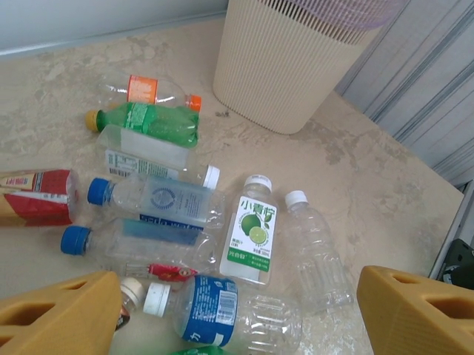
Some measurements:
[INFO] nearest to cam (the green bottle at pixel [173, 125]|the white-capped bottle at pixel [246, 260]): the white-capped bottle
